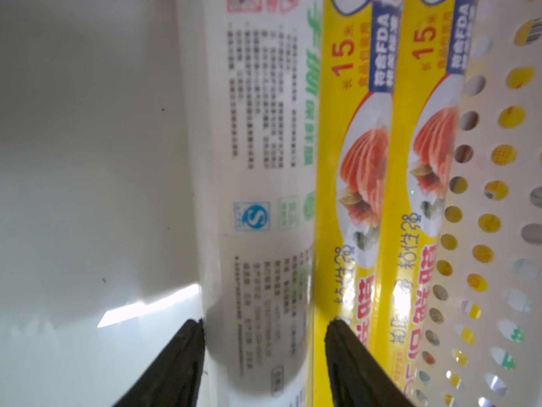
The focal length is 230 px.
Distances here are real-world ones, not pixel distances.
Q1. Distance from the spot at pixel (278,261) to the spot at pixel (426,78)?
A1. The distance is about 3.6 inches.

Q2. From the camera, how far is the spot at pixel (484,106)?
A2. 4.1 inches or so.

Q3. What's the as-the-crow-flies distance from the spot at pixel (264,260) to the spot at pixel (215,320)?
A3. 1.2 inches

Q4. What's the depth to the spot at pixel (114,140)?
A4. I'd say 3.5 inches.

Q5. How much distance separates the camera from the spot at pixel (264,260)?
A5. Around 2.9 inches.

Q6. Could you estimate how far the spot at pixel (275,77) is from the camera?
A6. Depth: 2.5 inches.

Q7. Please estimate how far the spot at pixel (275,77) lies from the spot at pixel (114,140).
A7. Roughly 2.7 inches in a straight line.

